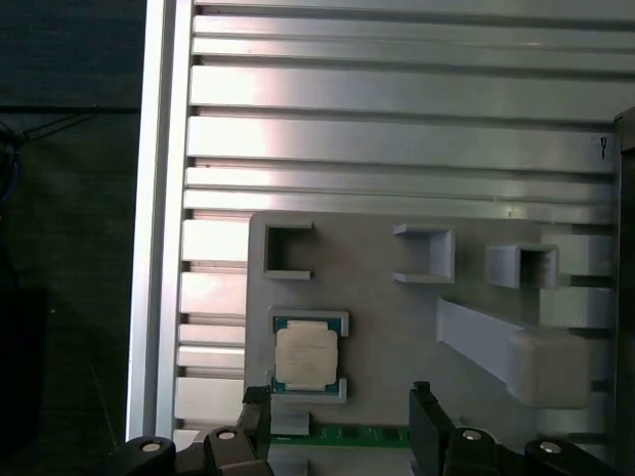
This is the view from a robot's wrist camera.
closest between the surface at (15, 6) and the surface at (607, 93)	the surface at (607, 93)
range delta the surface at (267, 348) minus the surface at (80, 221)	-87.7 cm
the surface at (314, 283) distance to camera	30.1 cm
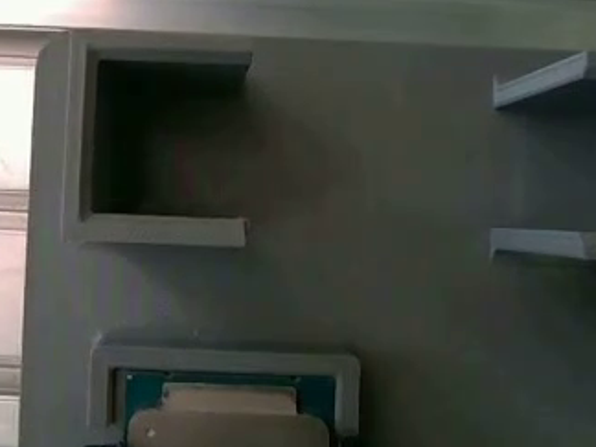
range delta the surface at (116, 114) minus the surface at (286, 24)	-2.4 cm
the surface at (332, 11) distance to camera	17.9 cm
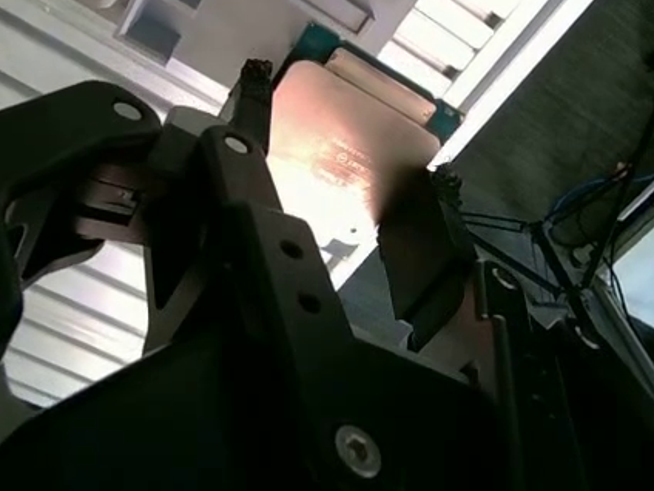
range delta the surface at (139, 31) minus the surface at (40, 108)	24.1 cm
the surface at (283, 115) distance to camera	13.9 cm
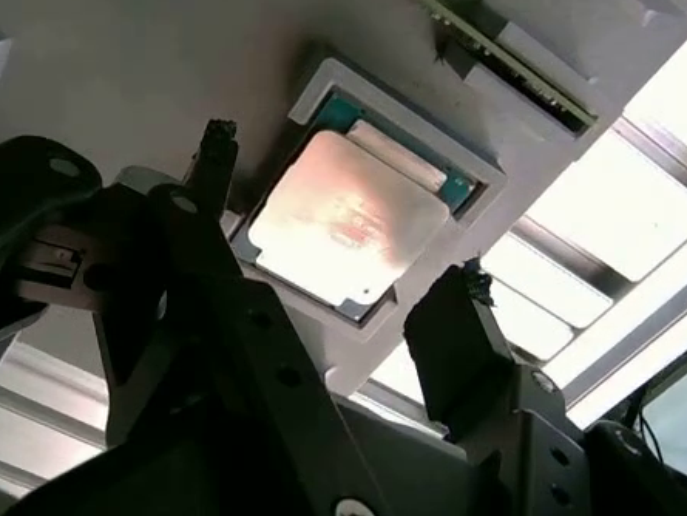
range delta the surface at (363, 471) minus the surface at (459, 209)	-9.9 cm
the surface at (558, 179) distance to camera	18.4 cm
